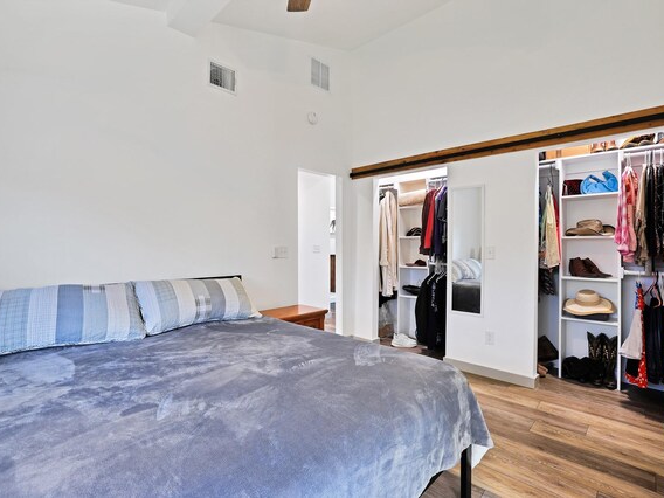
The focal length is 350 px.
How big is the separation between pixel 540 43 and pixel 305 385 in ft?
10.7

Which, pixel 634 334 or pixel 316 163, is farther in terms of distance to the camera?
pixel 316 163

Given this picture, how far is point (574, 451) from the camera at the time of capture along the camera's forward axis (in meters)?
2.09

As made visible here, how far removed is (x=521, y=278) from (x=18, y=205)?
366 cm

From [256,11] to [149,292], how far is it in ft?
8.11

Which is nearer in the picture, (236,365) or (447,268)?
(236,365)

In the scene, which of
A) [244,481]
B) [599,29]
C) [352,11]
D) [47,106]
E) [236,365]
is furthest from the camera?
[352,11]

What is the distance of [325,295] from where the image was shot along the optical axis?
208 inches

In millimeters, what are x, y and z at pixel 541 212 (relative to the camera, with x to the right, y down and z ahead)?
(1983, -349, 3380)

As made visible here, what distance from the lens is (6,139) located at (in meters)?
1.98

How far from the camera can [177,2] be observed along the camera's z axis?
96.3 inches

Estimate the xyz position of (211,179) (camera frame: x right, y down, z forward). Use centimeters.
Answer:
(-102, -58, 291)

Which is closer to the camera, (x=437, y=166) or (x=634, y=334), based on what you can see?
(x=634, y=334)

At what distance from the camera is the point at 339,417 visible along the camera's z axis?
1.08 metres

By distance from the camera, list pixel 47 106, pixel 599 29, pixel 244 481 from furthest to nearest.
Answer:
1. pixel 599 29
2. pixel 47 106
3. pixel 244 481

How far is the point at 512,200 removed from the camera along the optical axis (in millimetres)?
3090

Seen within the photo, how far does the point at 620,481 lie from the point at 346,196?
10.8ft

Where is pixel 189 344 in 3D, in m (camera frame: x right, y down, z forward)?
(-0.77, 0.51, 1.87)

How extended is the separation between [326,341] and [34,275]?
1.81 metres

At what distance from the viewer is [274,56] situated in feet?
11.2

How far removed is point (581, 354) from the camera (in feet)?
11.0

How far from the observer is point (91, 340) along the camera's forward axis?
5.99ft

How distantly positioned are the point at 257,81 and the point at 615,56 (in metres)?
2.84
